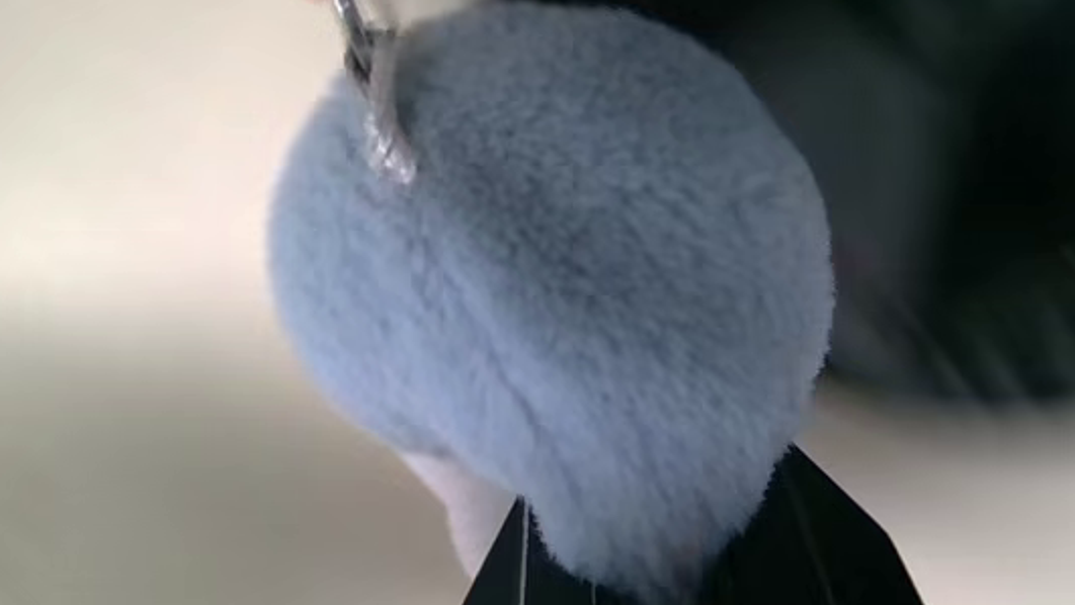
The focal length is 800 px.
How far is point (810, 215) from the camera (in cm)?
6.9
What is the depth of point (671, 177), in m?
0.065
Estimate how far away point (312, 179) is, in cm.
6.8
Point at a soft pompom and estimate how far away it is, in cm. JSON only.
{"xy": [580, 316], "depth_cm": 6.3}
